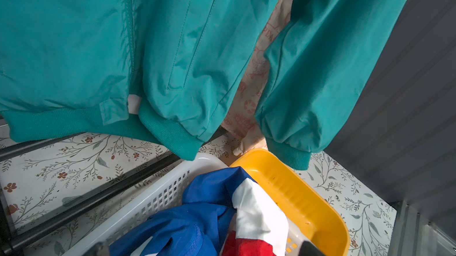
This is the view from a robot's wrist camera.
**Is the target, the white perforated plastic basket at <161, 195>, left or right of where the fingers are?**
Left.

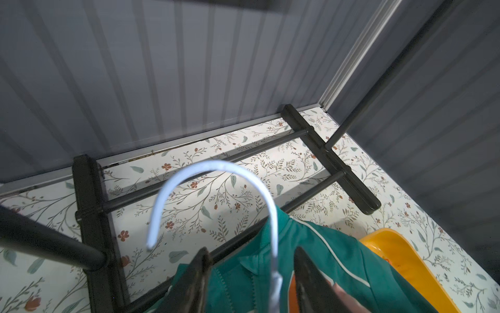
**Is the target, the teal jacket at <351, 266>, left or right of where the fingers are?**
Right.

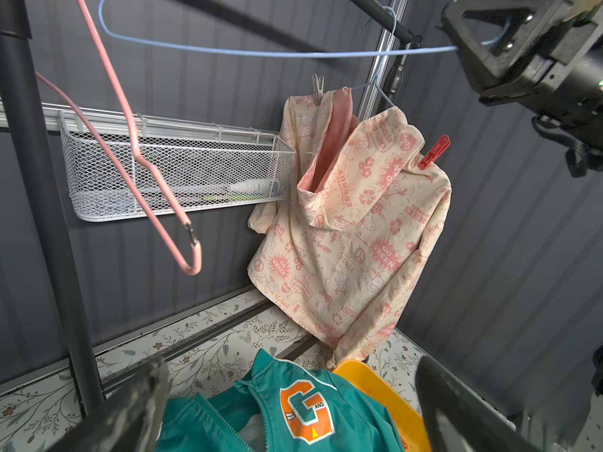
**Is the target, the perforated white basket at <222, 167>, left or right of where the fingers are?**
Left.

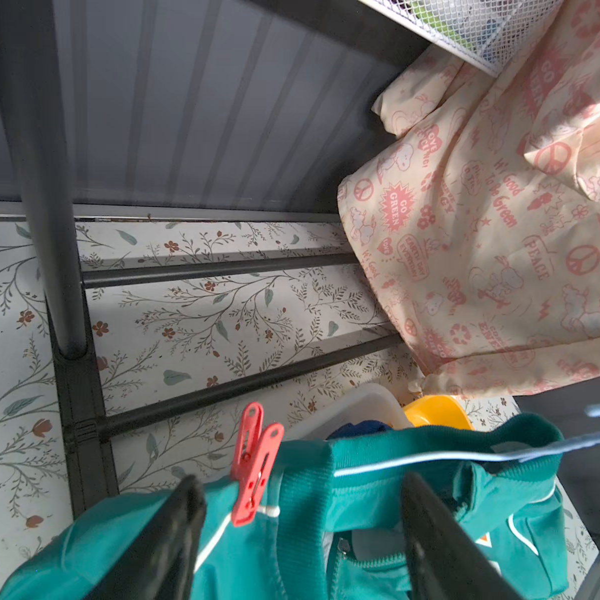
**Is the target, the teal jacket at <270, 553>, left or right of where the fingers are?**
Left.

